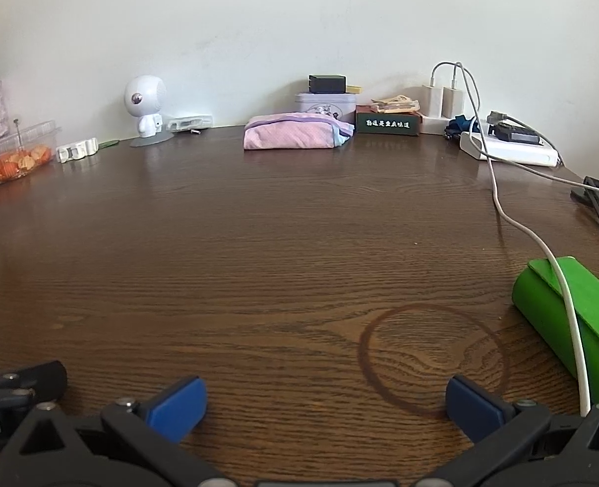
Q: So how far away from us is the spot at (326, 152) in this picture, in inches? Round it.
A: 19in.
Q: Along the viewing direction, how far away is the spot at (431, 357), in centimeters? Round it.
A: 17cm.
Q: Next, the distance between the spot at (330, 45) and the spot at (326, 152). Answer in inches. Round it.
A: 11in.
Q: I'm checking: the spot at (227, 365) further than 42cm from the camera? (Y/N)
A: N.
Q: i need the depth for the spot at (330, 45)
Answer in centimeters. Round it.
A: 62cm.
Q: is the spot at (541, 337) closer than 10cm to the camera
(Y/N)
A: N.
